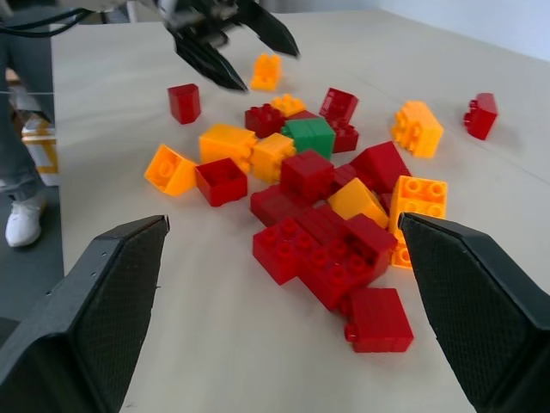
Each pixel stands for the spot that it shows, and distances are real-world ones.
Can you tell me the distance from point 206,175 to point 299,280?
0.111 meters

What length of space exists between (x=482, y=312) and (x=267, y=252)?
151mm

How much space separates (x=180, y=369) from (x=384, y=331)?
107 mm

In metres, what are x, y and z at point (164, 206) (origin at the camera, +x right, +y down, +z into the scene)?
(-0.082, 0.001, 0.263)

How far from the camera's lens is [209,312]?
0.645ft

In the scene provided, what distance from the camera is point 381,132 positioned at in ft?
1.208

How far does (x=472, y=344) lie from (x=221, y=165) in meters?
0.225

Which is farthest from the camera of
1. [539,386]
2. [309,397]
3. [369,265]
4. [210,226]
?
[210,226]

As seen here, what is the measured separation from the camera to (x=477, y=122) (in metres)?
0.364

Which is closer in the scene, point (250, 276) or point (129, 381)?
point (129, 381)

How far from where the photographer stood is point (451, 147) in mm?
351

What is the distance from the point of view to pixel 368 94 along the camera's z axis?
0.443m

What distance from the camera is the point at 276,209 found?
0.806ft

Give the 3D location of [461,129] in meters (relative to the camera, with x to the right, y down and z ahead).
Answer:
(0.218, -0.085, 0.382)

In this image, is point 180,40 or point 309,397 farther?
point 180,40

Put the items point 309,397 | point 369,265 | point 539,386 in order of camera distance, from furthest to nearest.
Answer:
point 369,265 → point 309,397 → point 539,386

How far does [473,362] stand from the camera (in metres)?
0.069

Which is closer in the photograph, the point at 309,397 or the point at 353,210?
the point at 309,397

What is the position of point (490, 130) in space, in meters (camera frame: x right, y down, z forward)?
(0.249, -0.084, 0.378)

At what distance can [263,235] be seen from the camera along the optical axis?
215 millimetres

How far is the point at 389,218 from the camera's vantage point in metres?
0.240

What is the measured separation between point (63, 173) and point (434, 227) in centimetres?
30.1

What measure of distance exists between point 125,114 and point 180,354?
0.958ft
